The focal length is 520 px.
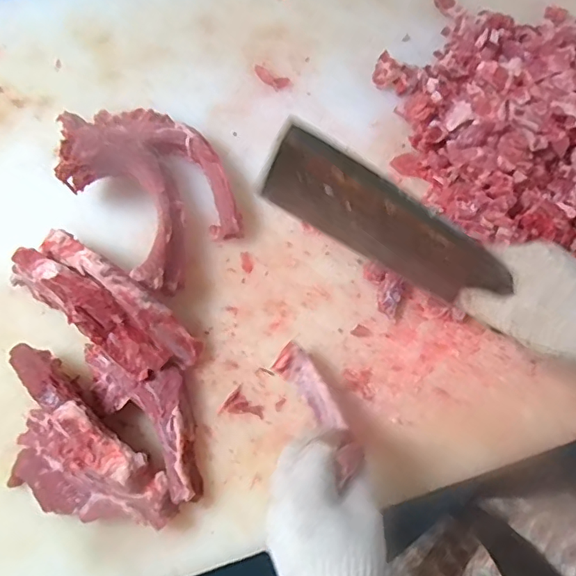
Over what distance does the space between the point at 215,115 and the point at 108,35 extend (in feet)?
0.64

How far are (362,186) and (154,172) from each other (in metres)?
0.29

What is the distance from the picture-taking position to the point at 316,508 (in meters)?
0.38

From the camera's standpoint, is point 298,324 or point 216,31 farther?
point 216,31

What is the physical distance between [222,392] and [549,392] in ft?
1.18

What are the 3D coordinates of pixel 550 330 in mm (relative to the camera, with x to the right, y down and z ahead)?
(201, 32, 398)

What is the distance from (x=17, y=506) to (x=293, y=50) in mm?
644

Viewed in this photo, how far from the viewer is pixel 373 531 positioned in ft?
1.25

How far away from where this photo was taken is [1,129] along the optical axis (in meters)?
0.68

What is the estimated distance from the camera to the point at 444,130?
63.1 cm

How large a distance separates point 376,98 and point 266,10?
0.21 meters

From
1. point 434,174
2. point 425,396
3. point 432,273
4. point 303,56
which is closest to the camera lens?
point 432,273

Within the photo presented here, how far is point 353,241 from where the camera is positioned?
505 millimetres

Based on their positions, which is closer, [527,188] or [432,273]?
[432,273]

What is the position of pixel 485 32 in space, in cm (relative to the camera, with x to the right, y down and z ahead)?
(25.0, -32.3, 65.7)

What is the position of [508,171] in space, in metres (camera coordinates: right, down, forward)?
(0.256, -0.135, 0.604)

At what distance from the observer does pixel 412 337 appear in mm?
598

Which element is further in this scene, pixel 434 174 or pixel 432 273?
pixel 434 174

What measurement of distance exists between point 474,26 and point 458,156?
0.19 metres

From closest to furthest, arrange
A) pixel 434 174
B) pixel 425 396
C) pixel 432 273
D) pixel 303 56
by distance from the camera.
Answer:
1. pixel 432 273
2. pixel 425 396
3. pixel 434 174
4. pixel 303 56

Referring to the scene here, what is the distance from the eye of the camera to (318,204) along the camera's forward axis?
475 mm

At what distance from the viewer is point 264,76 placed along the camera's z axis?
2.271 ft

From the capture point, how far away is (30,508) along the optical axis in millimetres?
544
